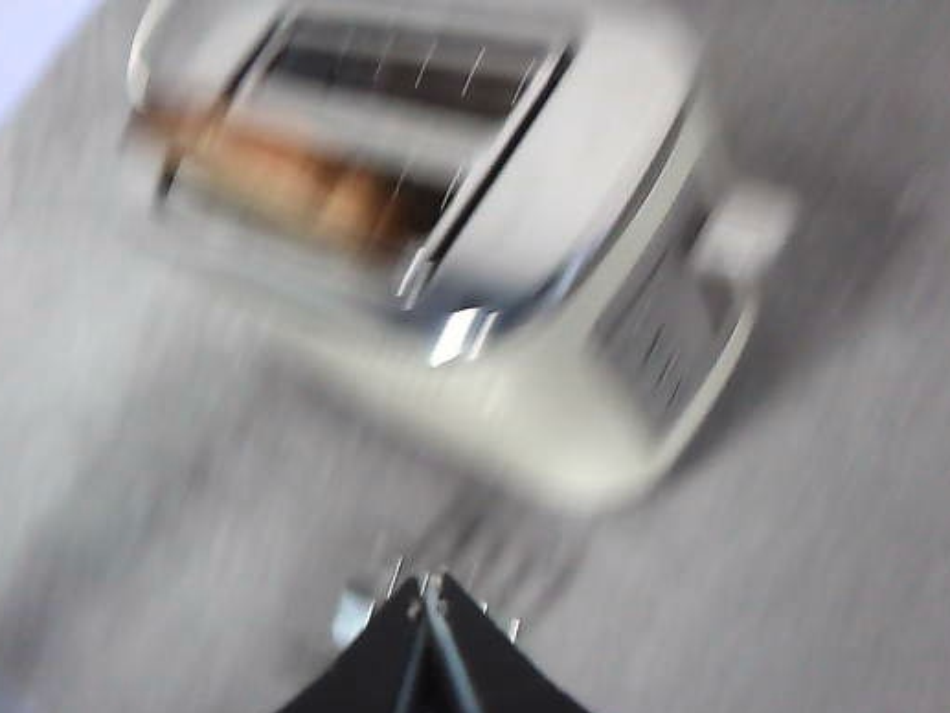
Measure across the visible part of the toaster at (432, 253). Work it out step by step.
True size ≈ 22.3 cm
Edges: (179, 249), (771, 260)
Size in the image = √((771 − 179)² + (260 − 249)²) = 592 px
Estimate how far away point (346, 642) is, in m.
0.439
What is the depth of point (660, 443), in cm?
35.9
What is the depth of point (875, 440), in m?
0.364
